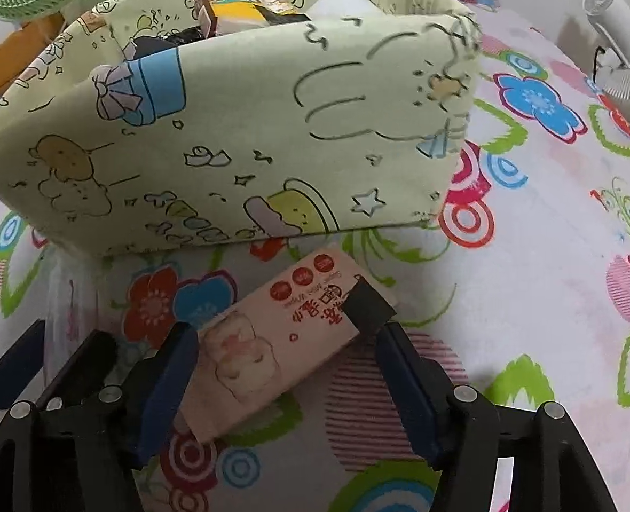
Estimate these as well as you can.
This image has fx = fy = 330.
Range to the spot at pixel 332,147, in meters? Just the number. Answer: 0.098
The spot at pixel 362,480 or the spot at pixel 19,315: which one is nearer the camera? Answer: spot at pixel 362,480
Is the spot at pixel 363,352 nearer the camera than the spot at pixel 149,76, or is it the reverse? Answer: spot at pixel 149,76
